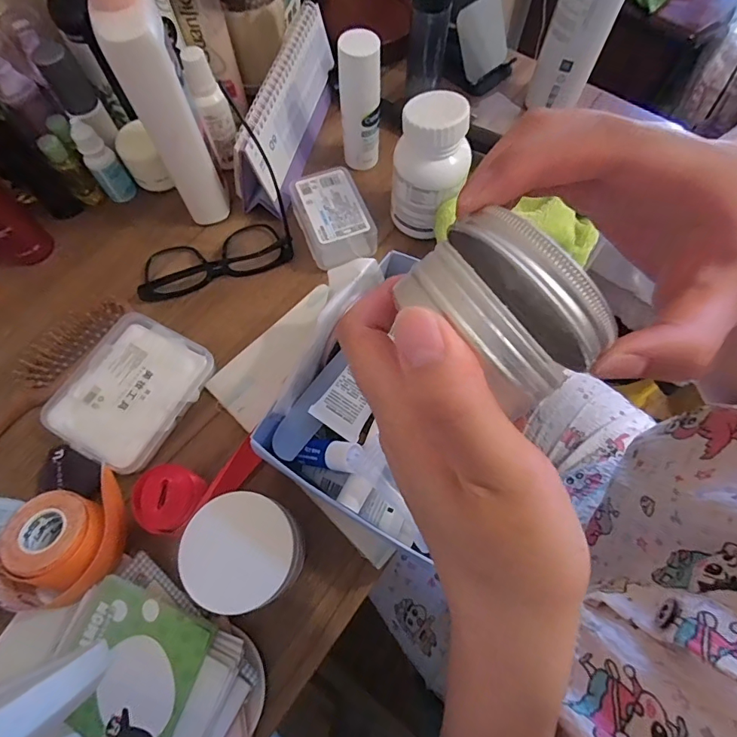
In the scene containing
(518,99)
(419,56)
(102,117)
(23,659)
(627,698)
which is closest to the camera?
(627,698)

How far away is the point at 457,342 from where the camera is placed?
0.417ft

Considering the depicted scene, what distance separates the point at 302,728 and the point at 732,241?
0.890 m

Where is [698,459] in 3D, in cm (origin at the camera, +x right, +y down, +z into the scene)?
(19.6, 5.4, 26.3)

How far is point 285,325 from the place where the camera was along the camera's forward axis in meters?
0.391

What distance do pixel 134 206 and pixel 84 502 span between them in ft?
1.008

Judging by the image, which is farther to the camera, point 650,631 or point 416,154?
point 416,154

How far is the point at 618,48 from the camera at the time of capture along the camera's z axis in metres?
1.033

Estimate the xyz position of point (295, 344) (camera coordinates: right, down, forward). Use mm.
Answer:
(-63, -21, 384)

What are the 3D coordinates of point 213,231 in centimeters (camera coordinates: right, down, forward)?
(-15.3, -13.6, 44.1)

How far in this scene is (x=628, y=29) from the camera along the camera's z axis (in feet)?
3.304

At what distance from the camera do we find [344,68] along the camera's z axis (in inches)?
14.95

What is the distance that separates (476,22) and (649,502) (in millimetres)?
516

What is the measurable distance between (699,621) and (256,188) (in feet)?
1.443

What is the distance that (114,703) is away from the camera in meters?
0.271

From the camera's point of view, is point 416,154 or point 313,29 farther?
point 313,29

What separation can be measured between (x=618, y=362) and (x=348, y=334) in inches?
3.70

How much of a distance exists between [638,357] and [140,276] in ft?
1.365

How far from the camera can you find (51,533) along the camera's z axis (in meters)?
0.304

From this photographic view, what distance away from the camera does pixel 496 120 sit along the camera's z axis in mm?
507

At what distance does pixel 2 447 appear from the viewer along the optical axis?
1.169 feet

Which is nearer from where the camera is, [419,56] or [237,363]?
[237,363]

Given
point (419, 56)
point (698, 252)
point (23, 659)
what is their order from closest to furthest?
point (698, 252) → point (23, 659) → point (419, 56)
